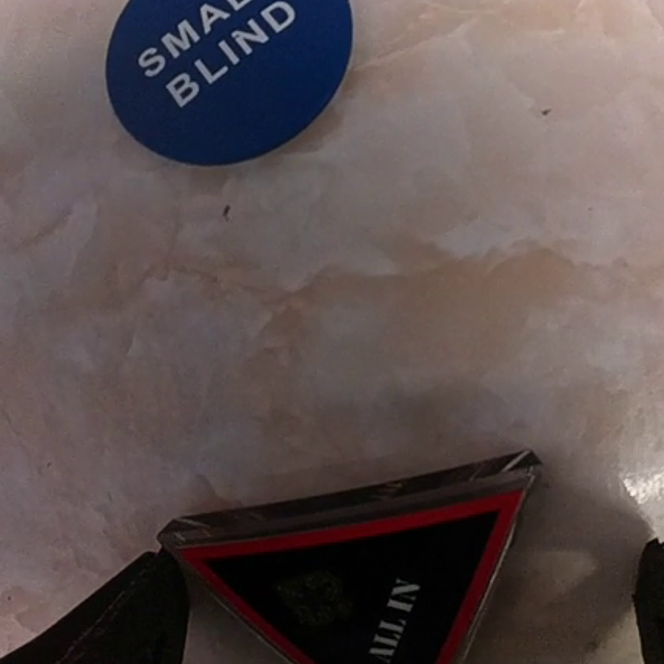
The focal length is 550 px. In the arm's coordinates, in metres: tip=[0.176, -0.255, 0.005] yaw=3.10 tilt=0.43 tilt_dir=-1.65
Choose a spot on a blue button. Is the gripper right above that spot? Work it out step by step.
Blue button: at (229, 55)
Spot straight below the gripper: (408, 584)
Offset right in the image ≈ -0.030 m
Offset up in the image ≈ 0.098 m
Image right, in the arm's axes = (cos(yaw), sin(yaw)) = (cos(3.10), sin(3.10)) = (-0.999, 0.042)
Image up, in the arm's axes = (-sin(yaw), cos(yaw)) = (-0.042, -0.999)
Move = offset right * image right + offset up * image up = -0.030 * (-0.999, 0.042) + 0.098 * (-0.042, -0.999) = (0.026, -0.099) m
Goal = tip + move = (0.176, -0.255) + (0.026, -0.099) = (0.202, -0.354) m
Distance to move = sqrt(0.026^2 + (-0.099)^2) = 0.102 m
Lined up (within 0.02 m)? 0.102 >= 0.02, so no
